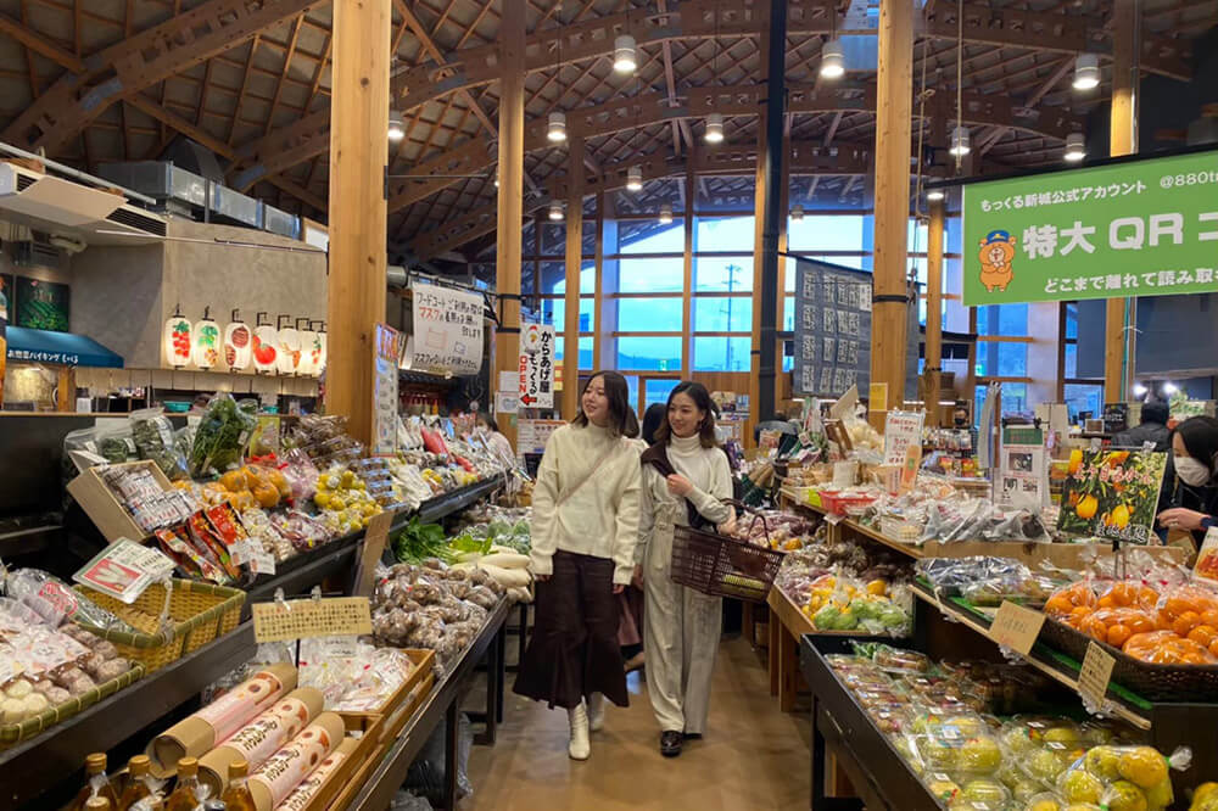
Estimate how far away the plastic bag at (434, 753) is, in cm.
298.2
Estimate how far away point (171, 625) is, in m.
1.905
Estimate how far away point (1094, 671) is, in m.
1.705
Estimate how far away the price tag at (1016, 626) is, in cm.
204.1
